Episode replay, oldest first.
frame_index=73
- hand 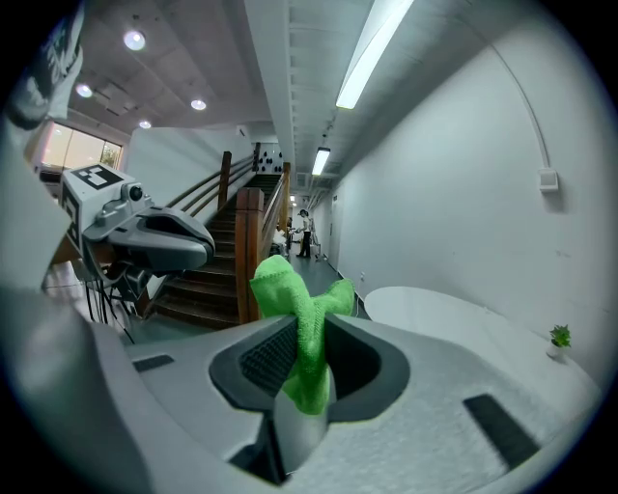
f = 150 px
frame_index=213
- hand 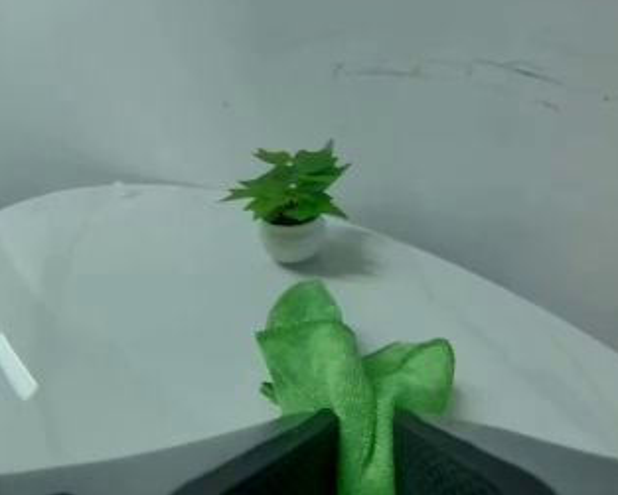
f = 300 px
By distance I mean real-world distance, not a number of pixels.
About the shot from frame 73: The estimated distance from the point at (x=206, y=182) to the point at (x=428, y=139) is 3.32 meters.
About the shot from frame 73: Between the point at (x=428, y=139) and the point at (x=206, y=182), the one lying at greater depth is the point at (x=206, y=182).
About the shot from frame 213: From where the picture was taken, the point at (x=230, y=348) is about 0.20 meters away.
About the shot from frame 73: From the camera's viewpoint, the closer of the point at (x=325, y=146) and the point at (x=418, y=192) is the point at (x=418, y=192).
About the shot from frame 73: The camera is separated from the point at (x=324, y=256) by 4.64 meters.
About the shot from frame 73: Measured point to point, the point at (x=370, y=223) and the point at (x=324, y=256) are 2.95 meters apart.
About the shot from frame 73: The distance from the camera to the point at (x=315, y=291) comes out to 2.29 meters.
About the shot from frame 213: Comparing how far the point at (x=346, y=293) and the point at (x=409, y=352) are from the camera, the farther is the point at (x=346, y=293).
